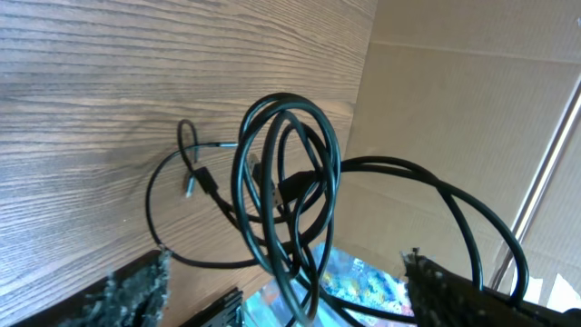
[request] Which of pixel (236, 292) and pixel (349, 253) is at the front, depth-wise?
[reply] pixel (236, 292)
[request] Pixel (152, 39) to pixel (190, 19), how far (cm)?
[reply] 5.4
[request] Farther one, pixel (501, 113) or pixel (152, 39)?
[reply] pixel (501, 113)
